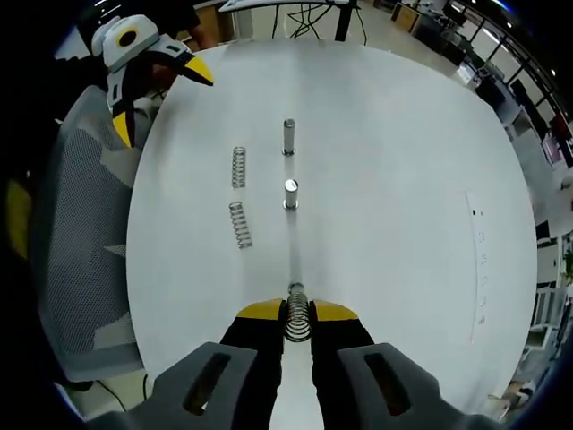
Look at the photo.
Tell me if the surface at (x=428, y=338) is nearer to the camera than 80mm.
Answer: No
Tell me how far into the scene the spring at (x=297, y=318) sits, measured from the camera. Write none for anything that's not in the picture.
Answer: ~112mm
